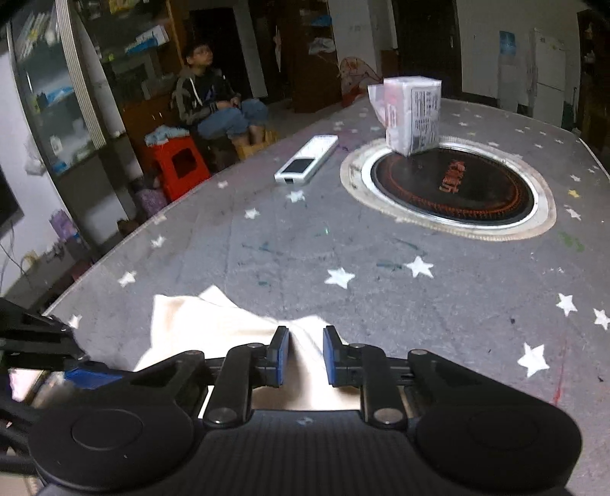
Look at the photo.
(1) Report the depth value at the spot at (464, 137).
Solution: Roughly 44.4 centimetres.
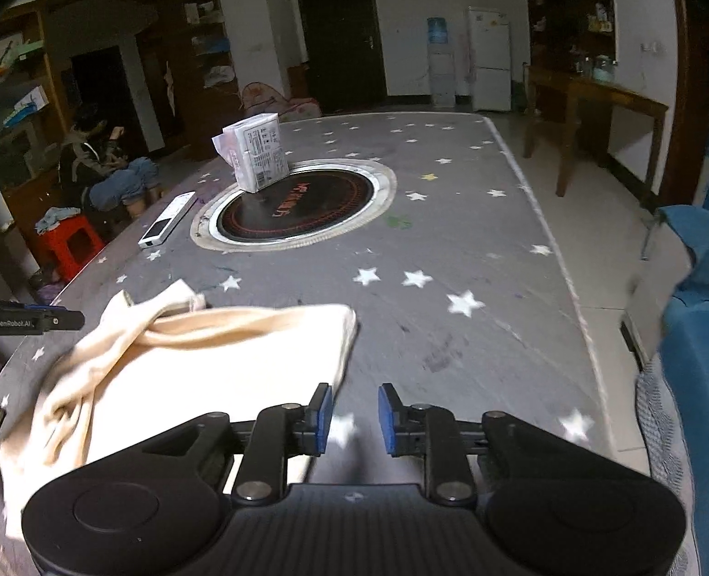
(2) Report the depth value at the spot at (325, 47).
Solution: Roughly 382.6 centimetres.
